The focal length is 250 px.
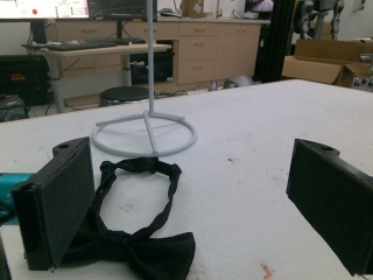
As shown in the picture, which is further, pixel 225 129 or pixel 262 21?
pixel 262 21

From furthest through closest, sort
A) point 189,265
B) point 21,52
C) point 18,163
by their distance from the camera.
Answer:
point 21,52 → point 18,163 → point 189,265

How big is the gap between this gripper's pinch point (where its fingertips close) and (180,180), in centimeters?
13.1

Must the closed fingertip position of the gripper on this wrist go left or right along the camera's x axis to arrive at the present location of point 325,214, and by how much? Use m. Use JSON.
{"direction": "right", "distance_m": 0.043}

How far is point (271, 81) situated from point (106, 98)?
1.02 metres

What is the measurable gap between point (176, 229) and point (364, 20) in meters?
4.65

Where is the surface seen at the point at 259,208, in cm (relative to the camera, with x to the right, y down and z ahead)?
(5.9, 5.6, 21.1)

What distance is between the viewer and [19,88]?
231.4 centimetres

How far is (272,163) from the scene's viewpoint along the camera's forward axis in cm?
28.0

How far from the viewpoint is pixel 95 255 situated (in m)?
0.15

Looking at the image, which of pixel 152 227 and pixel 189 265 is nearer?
pixel 189 265

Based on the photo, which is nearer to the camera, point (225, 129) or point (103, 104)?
point (225, 129)

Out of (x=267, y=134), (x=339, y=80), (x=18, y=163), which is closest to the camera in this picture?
(x=18, y=163)

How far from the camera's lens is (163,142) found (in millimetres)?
320

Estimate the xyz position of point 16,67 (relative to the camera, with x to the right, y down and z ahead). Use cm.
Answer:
(-160.3, -68.5, 223.6)

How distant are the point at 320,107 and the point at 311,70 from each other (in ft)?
5.73

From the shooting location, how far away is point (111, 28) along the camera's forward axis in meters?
2.38

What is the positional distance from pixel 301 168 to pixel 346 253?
0.03 meters

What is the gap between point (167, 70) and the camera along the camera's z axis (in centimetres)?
296.9

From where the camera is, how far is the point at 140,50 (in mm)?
1561

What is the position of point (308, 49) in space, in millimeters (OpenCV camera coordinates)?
(1101, -821, 2386)

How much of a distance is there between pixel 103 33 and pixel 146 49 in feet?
3.40

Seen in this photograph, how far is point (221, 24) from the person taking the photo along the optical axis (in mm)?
3174

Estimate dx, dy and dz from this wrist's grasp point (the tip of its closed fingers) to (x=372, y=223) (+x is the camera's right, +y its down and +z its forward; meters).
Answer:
(0.045, 0.013, -0.049)

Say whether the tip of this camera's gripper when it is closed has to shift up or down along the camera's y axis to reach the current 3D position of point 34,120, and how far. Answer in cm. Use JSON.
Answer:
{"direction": "up", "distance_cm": 3.7}

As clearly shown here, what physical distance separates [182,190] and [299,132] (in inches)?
8.58

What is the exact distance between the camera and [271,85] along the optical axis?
643 millimetres
